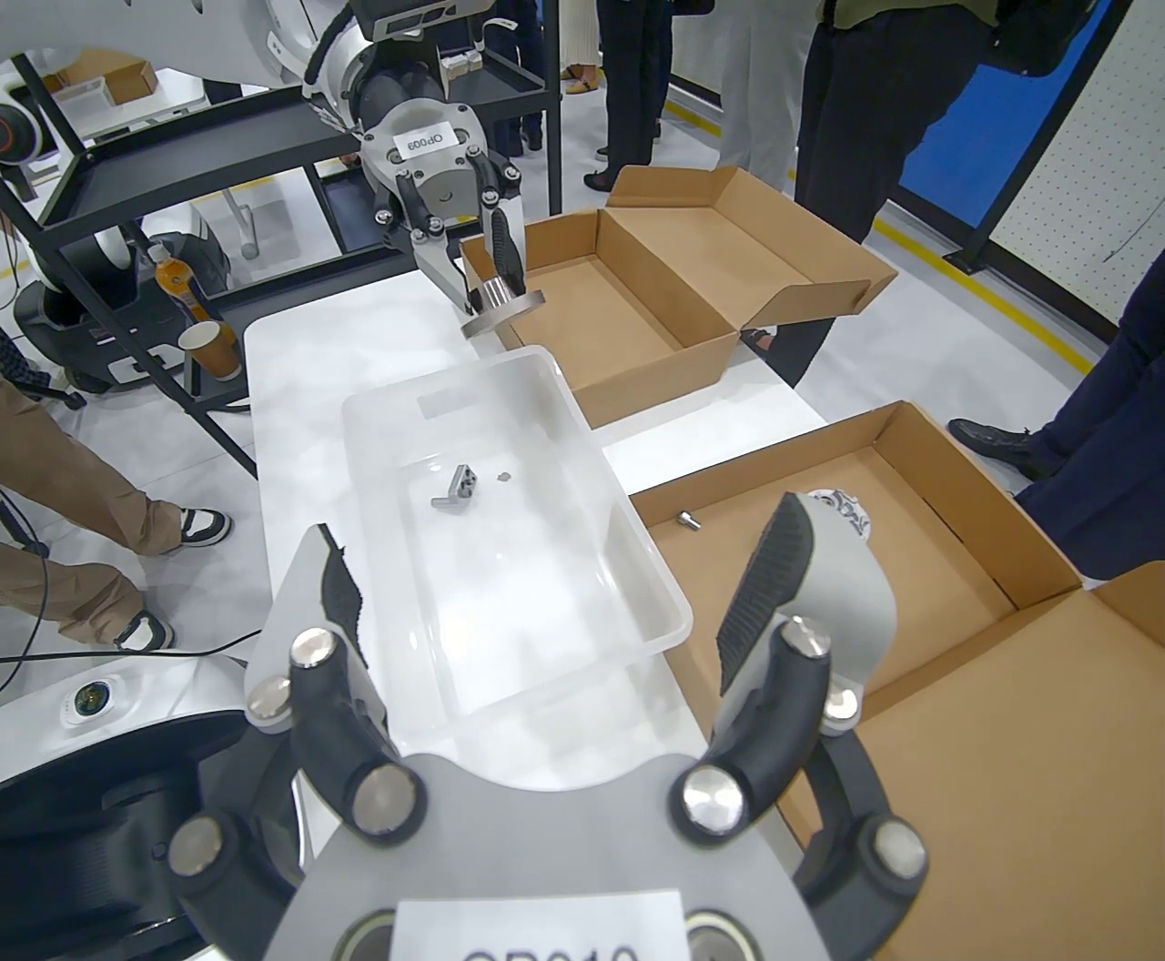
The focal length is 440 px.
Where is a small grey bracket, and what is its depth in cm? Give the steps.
Location: (457, 487)
Opposite edges: (444, 509), (472, 472)
Size in pixels = sqrt((472 - 444)^2 + (509 - 472)^2) = 46 px
Physical size ≈ 4.6 cm
Depth = focal length * physical size / size in pixels = 440 * 4.6 / 46 = 44.0 cm
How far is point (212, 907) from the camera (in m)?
0.052
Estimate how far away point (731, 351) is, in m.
0.492
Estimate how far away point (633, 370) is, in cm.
45.2
